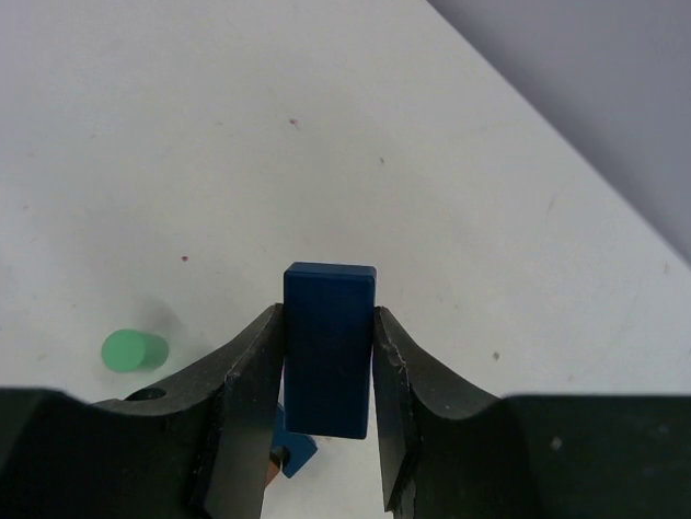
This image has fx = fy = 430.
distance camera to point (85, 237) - 0.36 m
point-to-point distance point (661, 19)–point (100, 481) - 0.42 m
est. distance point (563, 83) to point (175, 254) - 0.39 m
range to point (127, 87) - 0.40 m
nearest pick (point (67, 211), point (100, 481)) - point (100, 481)
